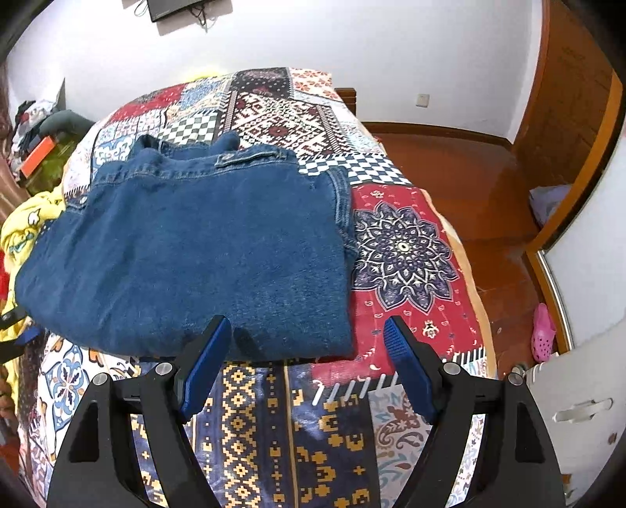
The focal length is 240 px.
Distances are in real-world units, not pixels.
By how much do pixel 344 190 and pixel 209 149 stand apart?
212 mm

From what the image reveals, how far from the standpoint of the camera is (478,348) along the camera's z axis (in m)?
0.158

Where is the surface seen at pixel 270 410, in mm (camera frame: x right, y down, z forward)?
(-23, 102, 139)

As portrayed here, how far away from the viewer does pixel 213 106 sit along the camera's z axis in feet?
1.212

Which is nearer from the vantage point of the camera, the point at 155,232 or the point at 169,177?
the point at 155,232

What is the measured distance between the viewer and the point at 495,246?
0.814 meters

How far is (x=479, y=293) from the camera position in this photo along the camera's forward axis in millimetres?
718

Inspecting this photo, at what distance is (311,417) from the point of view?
0.132m

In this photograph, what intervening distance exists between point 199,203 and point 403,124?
4.918ft

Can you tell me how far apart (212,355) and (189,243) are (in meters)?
0.131

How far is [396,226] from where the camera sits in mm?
221

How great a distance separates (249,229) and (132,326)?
0.406 ft

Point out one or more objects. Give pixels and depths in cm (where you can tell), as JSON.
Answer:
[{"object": "pink shoe", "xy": [544, 332]}, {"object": "white cabinet", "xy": [579, 410]}, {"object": "patterned bedspread", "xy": [403, 250], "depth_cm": 20.3}, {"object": "blue denim garment", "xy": [196, 250], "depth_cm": 18.5}]

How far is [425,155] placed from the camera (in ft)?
3.865

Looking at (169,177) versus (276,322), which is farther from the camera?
(169,177)

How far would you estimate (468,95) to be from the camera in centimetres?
102.7

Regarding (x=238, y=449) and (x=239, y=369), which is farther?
(x=239, y=369)

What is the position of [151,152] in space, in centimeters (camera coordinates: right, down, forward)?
(-18.9, -13.1, 23.2)
